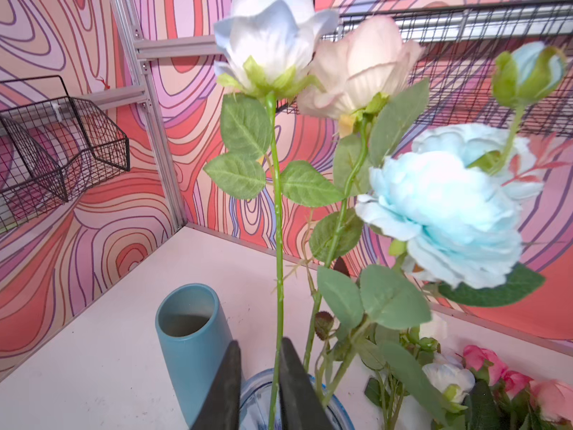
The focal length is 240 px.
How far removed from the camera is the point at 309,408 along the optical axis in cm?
6.3

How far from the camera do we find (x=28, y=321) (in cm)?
44.3

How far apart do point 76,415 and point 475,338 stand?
2.287ft

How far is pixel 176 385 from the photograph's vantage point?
0.869 feet

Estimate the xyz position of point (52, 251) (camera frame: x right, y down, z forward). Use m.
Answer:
(-0.511, 0.074, 0.462)

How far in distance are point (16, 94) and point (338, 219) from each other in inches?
22.73

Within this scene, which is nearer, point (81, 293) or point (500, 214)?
point (500, 214)

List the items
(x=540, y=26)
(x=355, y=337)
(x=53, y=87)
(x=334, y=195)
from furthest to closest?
(x=53, y=87) > (x=540, y=26) > (x=334, y=195) > (x=355, y=337)

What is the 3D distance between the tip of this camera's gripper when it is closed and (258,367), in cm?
38.4

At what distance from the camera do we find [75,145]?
1.463 feet

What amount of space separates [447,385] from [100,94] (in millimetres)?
781

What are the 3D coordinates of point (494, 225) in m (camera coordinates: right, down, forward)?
(0.085, 0.004, 0.113)

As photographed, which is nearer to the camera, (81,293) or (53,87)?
(53,87)

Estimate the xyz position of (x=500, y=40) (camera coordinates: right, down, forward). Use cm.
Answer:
(27.4, -21.2, 35.1)

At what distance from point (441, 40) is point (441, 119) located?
0.116m

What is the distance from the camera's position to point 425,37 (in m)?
0.341

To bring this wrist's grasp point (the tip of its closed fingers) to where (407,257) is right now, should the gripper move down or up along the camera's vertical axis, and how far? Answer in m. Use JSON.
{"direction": "up", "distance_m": 0.031}

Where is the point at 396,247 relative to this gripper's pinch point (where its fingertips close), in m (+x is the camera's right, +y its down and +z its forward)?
(0.066, -0.035, 0.030)

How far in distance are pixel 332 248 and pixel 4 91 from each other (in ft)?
1.904

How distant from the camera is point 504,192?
4.81 inches

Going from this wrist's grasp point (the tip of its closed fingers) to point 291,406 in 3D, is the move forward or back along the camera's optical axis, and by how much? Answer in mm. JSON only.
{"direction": "back", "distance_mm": 30}

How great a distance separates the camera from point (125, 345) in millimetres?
433

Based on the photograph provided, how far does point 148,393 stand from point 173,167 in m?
0.537

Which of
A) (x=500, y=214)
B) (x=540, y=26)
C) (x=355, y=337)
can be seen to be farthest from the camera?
(x=540, y=26)

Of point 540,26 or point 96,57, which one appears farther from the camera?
point 96,57

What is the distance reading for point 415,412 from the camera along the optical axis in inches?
15.27

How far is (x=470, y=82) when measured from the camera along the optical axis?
386 mm
